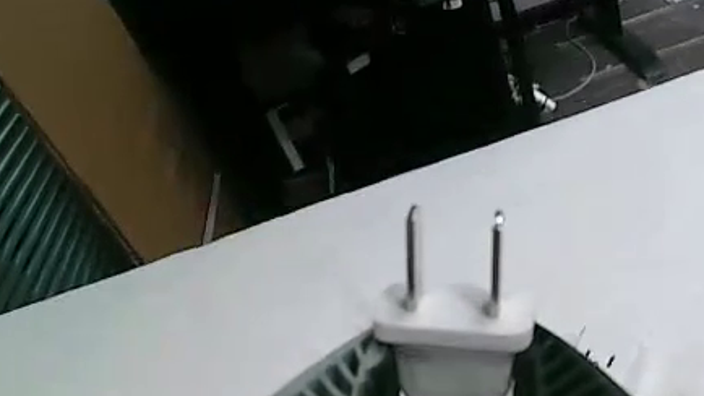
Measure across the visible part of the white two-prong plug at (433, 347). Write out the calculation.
Real span ≈ 2.4 cm
Opposite edges: (375, 329), (511, 372)
Span in the image = √((511 − 375)² + (372 − 329)²) = 143 px
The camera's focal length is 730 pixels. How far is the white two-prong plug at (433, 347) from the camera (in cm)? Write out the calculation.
Distance = focal length × real span / span in the image = 730 × 2.4 / 143 = 12.3 cm
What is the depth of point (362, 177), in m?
1.802
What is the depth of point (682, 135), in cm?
49.0
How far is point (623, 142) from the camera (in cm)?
50.2
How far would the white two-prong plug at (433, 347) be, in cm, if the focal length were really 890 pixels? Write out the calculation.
Distance = focal length × real span / span in the image = 890 × 2.4 / 143 = 14.9 cm
